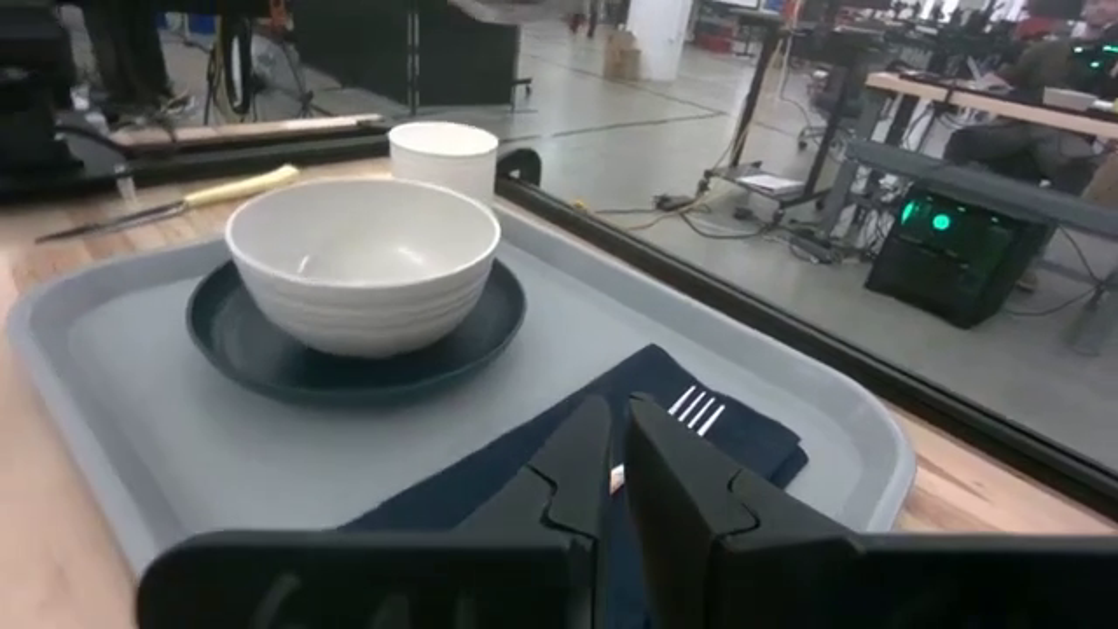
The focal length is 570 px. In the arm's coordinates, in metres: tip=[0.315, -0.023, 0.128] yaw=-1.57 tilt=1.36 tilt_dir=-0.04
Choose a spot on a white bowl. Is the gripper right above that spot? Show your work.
White bowl: at (358, 259)
Spot straight below the gripper: below the picture
Gap right in the picture ~ -0.129 m
Gap up in the picture ~ 0.258 m
Picture right, in the arm's axes = (cos(yaw), sin(yaw)) = (cos(-1.57), sin(-1.57)) = (0.001, -1.000)
Picture up, in the arm's axes = (-sin(yaw), cos(yaw)) = (1.000, 0.001)
Move = gap right * picture right + gap up * picture up = -0.129 * (0.001, -1.000) + 0.258 * (1.000, 0.001) = (0.258, 0.129) m
Target = tip + move = (0.315, -0.023) + (0.258, 0.129) = (0.573, 0.106) m
Length of the move = sqrt(0.258**2 + 0.129**2) = 0.288 m
Lined up (within 0.02 m)? 0.288 >= 0.02, so no
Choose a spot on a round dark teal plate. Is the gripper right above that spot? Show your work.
Round dark teal plate: at (245, 341)
Spot straight below the gripper: below the picture
Gap right in the picture ~ -0.170 m
Gap up in the picture ~ 0.179 m
Picture right, in the arm's axes = (cos(yaw), sin(yaw)) = (cos(-1.57), sin(-1.57)) = (0.001, -1.000)
Picture up, in the arm's axes = (-sin(yaw), cos(yaw)) = (1.000, 0.001)
Move = gap right * picture right + gap up * picture up = -0.170 * (0.001, -1.000) + 0.179 * (1.000, 0.001) = (0.179, 0.170) m
Target = tip + move = (0.315, -0.023) + (0.179, 0.170) = (0.494, 0.147) m
Length of the move = sqrt(0.179**2 + 0.170**2) = 0.247 m
Lined up (within 0.02 m)? 0.247 >= 0.02, so no
